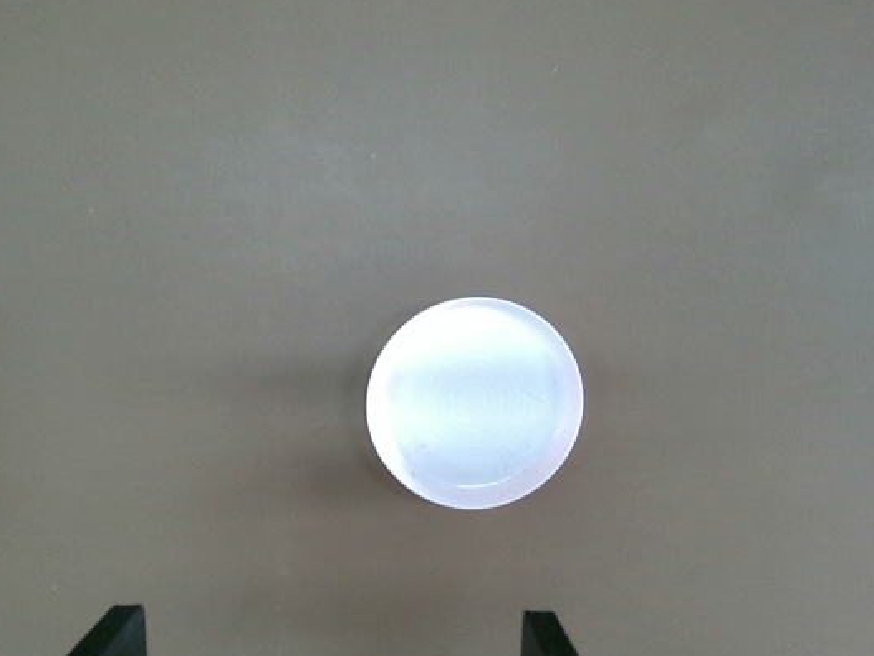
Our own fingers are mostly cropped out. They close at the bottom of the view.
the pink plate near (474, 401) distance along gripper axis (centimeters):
40
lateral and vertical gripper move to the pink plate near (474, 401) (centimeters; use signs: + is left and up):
-10, 1
